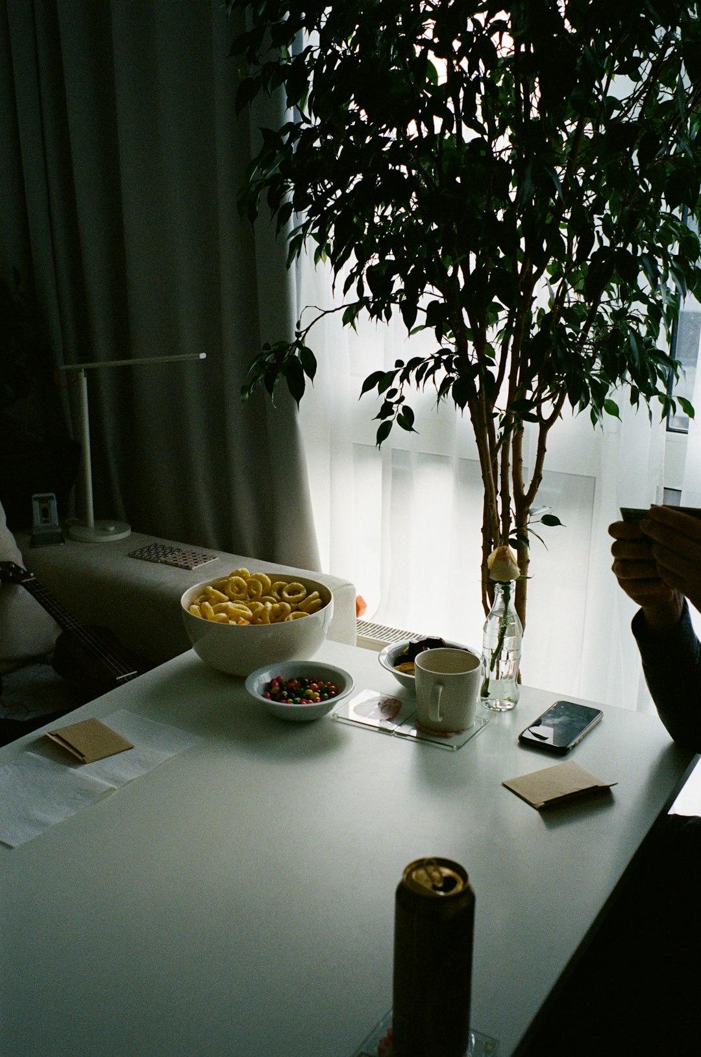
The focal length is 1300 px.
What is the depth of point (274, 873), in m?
1.572
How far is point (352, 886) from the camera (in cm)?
155.0
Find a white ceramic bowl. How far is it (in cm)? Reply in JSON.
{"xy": [257, 636], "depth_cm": 195.5}
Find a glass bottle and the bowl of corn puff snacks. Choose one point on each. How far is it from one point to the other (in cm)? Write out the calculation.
Glass bottle: pixel (501, 650), depth: about 192.1 cm
Bowl of corn puff snacks: pixel (256, 619), depth: about 200.4 cm
Offset across the image: about 37.1 cm
Depth offset = 200.4 - 192.1 = 8.3 cm
Distance = sqrt(offset across the image^2 + depth offset^2) = sqrt(37.1^2 + 8.3^2) = 38.0 cm
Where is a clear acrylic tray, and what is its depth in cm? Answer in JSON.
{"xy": [398, 719], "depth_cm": 189.9}
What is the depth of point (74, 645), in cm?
238.3
